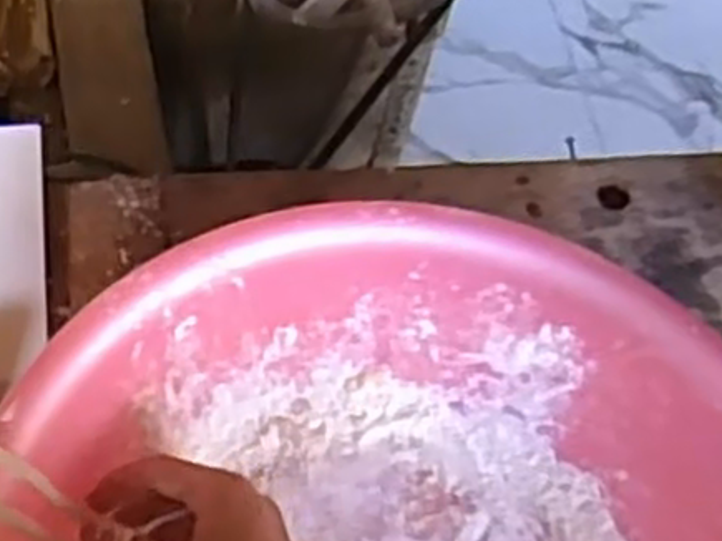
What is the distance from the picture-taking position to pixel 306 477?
0.673 m

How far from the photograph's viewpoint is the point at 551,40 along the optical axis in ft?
6.140

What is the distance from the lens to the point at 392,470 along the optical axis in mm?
685

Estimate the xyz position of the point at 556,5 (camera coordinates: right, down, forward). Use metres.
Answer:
(0.296, -0.412, 1.895)

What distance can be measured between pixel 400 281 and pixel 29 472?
214 mm

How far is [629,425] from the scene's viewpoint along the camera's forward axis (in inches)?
25.88

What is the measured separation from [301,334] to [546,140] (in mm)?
1200

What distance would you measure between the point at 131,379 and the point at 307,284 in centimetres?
10.3

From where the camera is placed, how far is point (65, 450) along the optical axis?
57.6 centimetres

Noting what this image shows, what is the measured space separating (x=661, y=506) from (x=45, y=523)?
1.030ft

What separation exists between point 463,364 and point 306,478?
0.106m

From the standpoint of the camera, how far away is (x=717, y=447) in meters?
0.629

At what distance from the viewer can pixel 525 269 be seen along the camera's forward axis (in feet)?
2.045

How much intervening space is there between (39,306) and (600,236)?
35.2 cm

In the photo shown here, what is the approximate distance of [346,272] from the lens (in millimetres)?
623

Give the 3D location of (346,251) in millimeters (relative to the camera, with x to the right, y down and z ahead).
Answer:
(-9, -10, 612)

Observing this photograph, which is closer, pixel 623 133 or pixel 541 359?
pixel 541 359

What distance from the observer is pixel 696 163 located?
32.32 inches

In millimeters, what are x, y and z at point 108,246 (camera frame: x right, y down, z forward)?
(-153, -14, 709)
